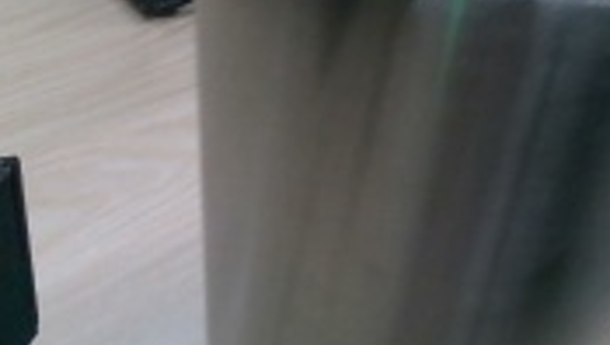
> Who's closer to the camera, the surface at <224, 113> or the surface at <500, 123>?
surface at <500, 123>
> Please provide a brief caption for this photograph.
Blurry close-up of a grey, metallic-looking surface
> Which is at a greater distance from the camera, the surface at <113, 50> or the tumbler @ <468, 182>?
surface at <113, 50>
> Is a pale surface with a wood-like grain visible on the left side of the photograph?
Yes, it is.
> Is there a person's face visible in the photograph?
No, there is not.
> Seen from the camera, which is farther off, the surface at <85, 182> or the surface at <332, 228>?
surface at <85, 182>
